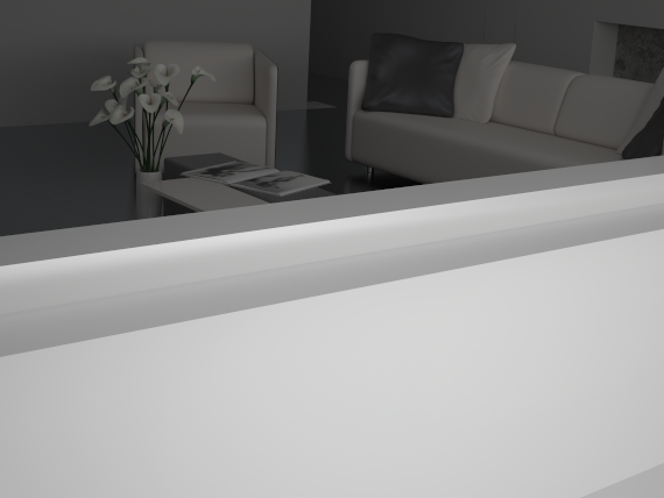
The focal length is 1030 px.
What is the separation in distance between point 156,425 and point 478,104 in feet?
14.3

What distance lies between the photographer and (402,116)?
19.0 ft

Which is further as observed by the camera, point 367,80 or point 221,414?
point 367,80

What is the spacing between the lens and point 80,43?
23.2 feet

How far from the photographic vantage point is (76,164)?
19.5ft

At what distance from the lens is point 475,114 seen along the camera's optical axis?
583 cm

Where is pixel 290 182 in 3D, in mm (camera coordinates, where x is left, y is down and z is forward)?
(174, -284, 4346)

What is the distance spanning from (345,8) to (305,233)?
8.87 metres

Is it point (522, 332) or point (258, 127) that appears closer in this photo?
point (522, 332)

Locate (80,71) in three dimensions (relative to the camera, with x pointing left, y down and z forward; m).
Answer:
(1.73, -1.23, 7.14)

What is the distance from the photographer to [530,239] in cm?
166

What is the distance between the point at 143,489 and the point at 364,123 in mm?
4308

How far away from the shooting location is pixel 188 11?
7.48 meters

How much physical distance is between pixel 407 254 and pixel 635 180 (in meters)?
0.58

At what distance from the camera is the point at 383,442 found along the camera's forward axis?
6.98ft

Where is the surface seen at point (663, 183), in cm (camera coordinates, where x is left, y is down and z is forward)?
(-64, -13, 194)

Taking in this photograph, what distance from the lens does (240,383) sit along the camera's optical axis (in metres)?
1.87

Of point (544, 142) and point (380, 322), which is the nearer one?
point (380, 322)

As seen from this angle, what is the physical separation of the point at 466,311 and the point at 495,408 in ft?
0.91

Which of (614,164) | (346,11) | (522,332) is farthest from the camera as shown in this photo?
(346,11)

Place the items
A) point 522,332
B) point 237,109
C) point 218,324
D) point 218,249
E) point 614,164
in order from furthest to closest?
point 237,109, point 522,332, point 614,164, point 218,324, point 218,249

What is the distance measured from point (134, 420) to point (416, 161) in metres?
4.01

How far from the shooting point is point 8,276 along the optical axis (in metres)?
1.23
